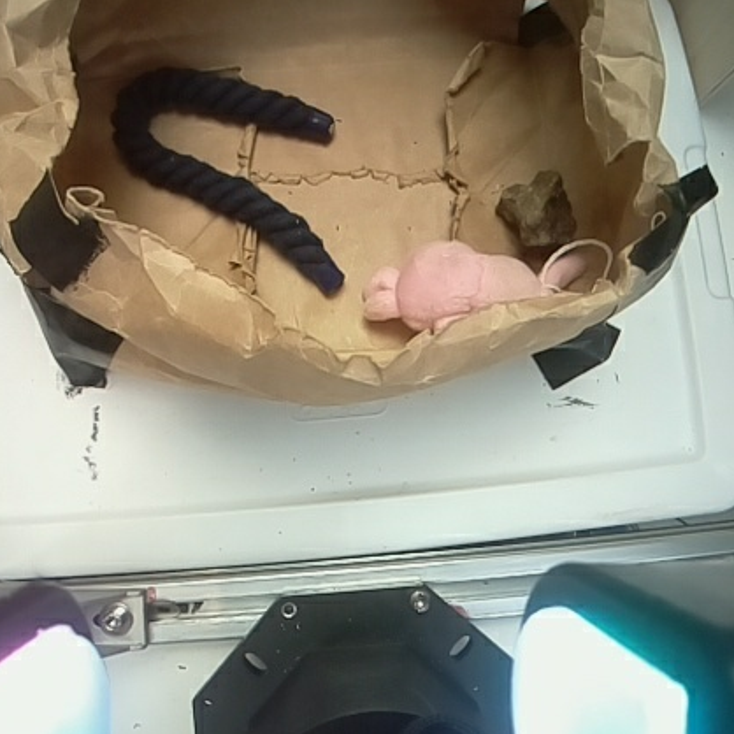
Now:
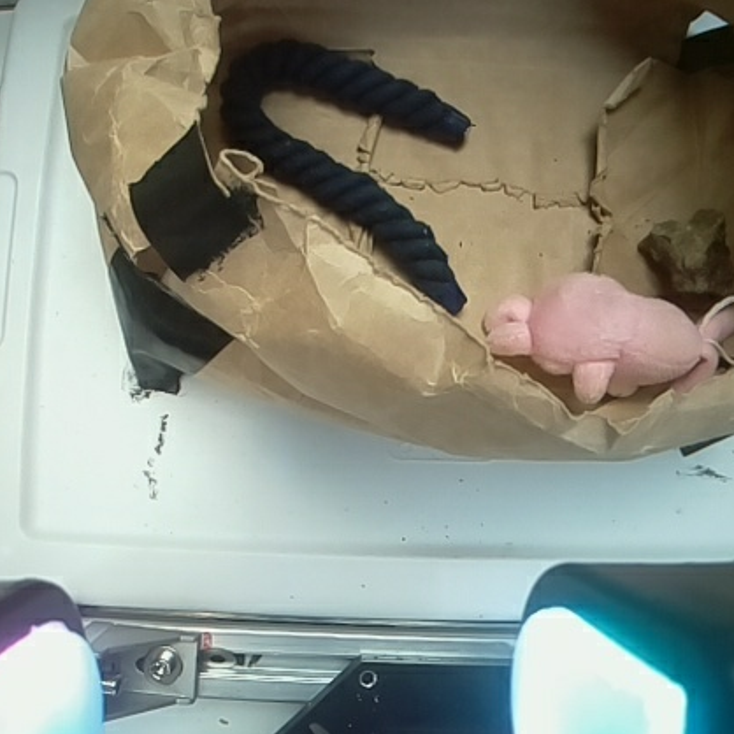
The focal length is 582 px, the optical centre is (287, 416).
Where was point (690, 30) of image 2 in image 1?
[526, 7]
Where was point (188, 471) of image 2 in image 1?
[122, 452]
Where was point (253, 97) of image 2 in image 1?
[140, 122]
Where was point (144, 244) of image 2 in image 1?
[27, 267]
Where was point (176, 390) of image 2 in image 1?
[103, 384]
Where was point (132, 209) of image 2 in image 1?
[14, 241]
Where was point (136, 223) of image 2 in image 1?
[18, 252]
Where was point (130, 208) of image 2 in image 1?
[12, 240]
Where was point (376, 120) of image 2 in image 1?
[251, 127]
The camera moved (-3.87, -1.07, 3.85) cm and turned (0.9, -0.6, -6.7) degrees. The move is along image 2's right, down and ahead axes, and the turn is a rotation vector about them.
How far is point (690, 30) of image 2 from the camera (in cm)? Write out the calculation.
Same point in image 1: (526, 7)
Lens distortion: too large to triangulate
Depth ~ 24.5 cm
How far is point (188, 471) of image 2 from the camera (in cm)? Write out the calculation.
Same point in image 1: (122, 452)
Lens distortion: small
Without the rotation = (122, 452) rotated by (-0.9, 0.6, 6.7) degrees = (125, 442)
Parallax in x = 125 - 188 = -63 px
Pixels from centre = 125 - 287 = -162 px
Depth = (focal length * move right - pixels from centre * move ahead) / parallax = (582 * (-3.87) - (-162) * 3.85) / (-63) = (-2252.34 - (-623.7)) / (-63) = -1628.64 / (-63) = 25.9 cm
